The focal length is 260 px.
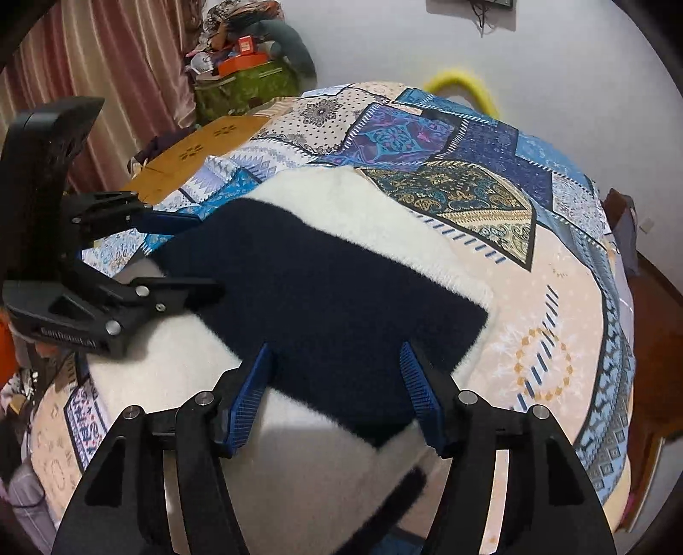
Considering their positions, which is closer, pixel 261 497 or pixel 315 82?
pixel 261 497

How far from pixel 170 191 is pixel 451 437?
663 millimetres

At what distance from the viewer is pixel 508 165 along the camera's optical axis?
0.370 m

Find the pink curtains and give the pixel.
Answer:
(107,77)

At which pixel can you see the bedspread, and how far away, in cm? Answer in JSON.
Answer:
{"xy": [534, 325], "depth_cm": 15.1}

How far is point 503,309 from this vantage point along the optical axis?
0.526 ft

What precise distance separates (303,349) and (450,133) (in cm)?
52.4

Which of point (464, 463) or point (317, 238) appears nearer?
point (464, 463)

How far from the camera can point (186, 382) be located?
11.0 centimetres

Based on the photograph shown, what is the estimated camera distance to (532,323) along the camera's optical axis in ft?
0.499

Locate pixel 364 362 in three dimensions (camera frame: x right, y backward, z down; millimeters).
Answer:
(14, -113, 35)

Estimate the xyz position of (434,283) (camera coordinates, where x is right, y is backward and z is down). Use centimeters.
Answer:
(5.2, -13.0, 0.0)

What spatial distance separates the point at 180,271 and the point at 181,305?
0.112ft

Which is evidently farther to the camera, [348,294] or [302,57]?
[302,57]

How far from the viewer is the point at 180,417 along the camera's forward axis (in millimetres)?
61

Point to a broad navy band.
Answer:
[320,278]

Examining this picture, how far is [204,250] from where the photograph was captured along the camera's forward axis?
0.543 feet

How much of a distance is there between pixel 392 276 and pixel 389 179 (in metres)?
0.195

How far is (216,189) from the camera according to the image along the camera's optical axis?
0.452 metres

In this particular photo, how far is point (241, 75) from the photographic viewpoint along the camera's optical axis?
1024mm
